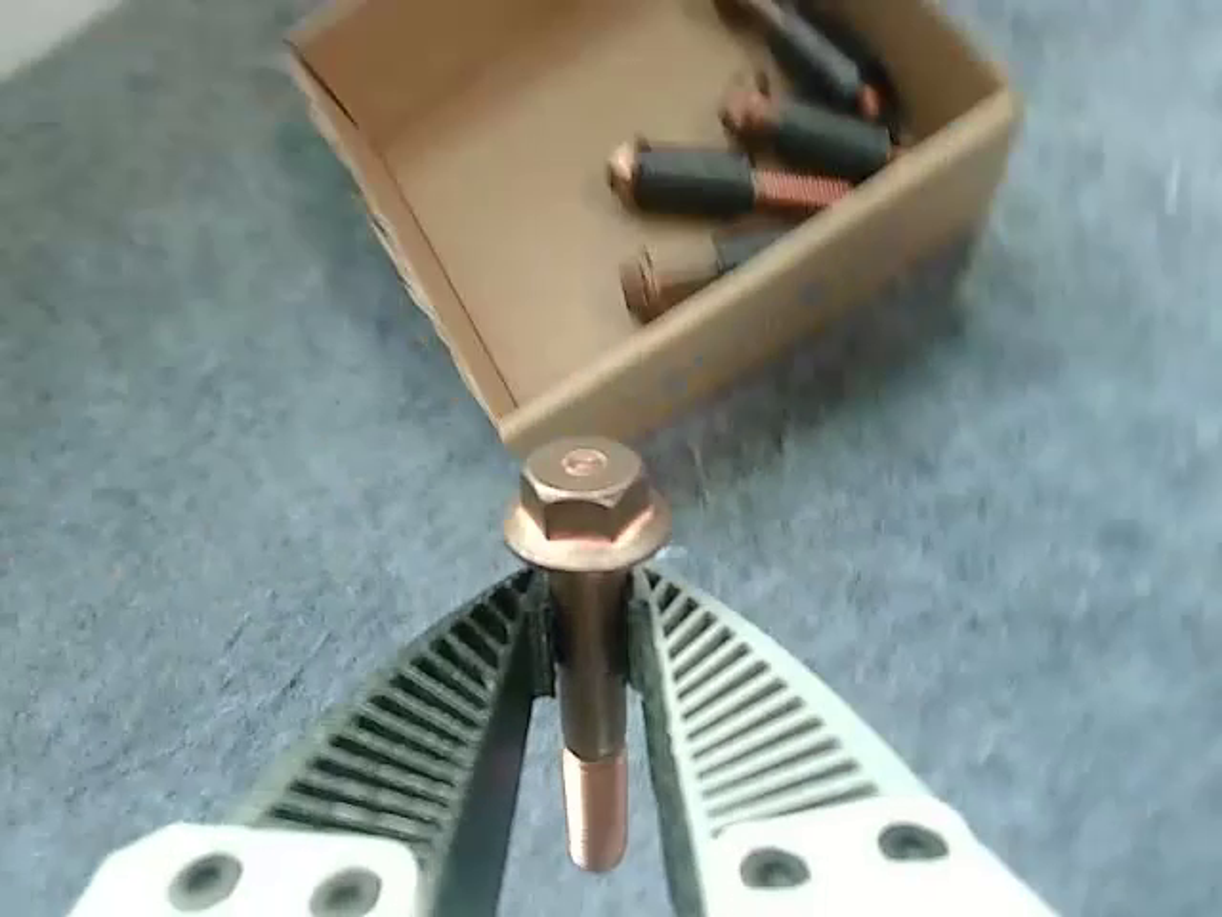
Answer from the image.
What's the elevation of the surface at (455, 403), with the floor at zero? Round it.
Approx. 0 inches.

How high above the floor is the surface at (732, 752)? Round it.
Approx. 6 inches.

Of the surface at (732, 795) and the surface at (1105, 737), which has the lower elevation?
The surface at (1105, 737).

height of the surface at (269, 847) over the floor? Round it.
Approx. 7 inches.

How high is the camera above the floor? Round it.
Approx. 10 inches.

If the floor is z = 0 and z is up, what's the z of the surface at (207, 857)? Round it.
Approx. 7 inches.

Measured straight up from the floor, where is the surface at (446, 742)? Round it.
Approx. 6 inches.

